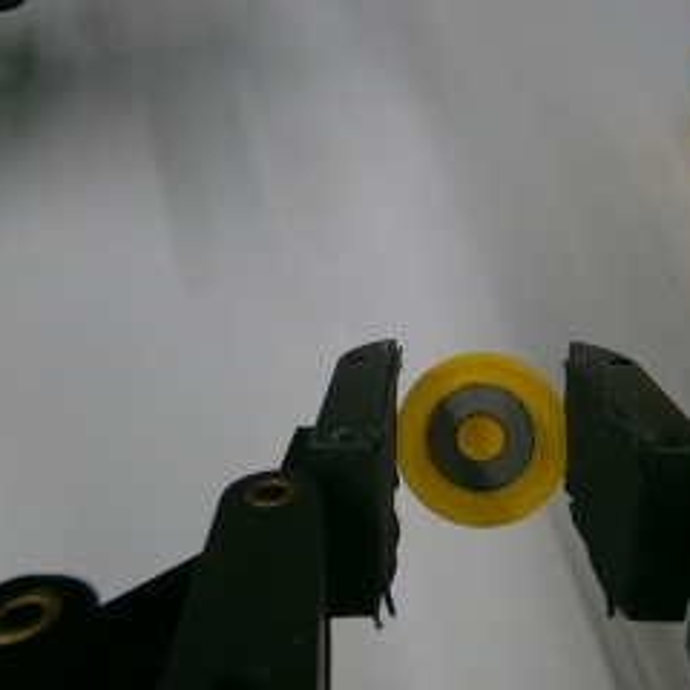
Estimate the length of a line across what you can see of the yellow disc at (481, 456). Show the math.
Actual size: about 2.3 cm
Edges: (481, 355), (481, 524)
Size in the image = 524 - 355 = 169 px
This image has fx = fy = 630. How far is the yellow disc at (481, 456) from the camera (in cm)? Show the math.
Distance from the camera = focal length * actual size / size in the image = 630 * 2.3 / 169 = 8.6 cm
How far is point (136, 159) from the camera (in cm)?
28.2
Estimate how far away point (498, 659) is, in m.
0.20
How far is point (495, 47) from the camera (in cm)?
29.9
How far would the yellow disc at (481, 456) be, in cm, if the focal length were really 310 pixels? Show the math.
Distance from the camera = focal length * actual size / size in the image = 310 * 2.3 / 169 = 4.2 cm
